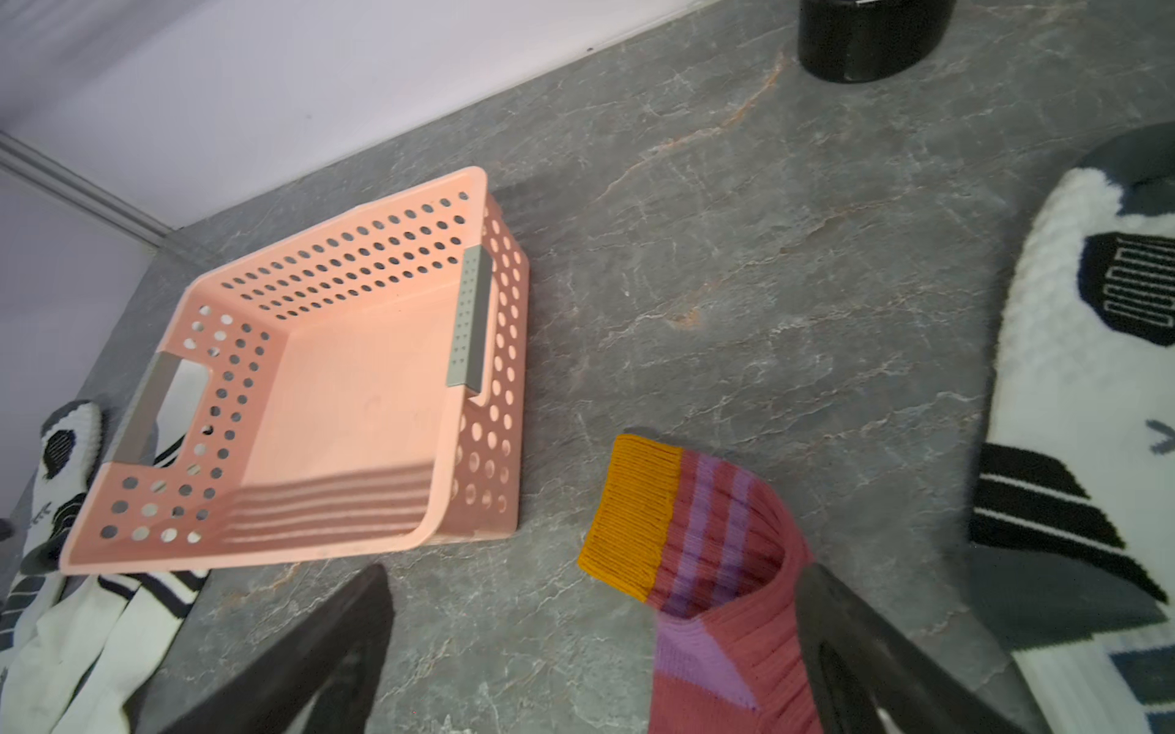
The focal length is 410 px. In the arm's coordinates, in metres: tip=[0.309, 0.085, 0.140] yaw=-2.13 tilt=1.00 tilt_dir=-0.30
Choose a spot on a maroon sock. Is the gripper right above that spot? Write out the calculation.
Maroon sock: pixel (731, 570)
Going straight down, the gripper lands at: (686, 591)
Gap right in the image ≈ 0.022 m
Gap up in the image ≈ 0.008 m
Image right, in the arm's axes = (cos(yaw), sin(yaw)) = (cos(-2.13), sin(-2.13)) = (-0.531, -0.848)
Image up, in the arm's axes = (-sin(yaw), cos(yaw)) = (0.848, -0.531)
Move = gap right * image right + gap up * image up = 0.022 * (-0.531, -0.848) + 0.008 * (0.848, -0.531) = (-0.005, -0.023) m
Goal = tip + move = (0.309, 0.085) + (-0.005, -0.023) = (0.304, 0.062) m
Distance to move = sqrt((-0.005)^2 + (-0.023)^2) = 0.024 m
Lined up (within 0.02 m)? 0.024 >= 0.02, so no
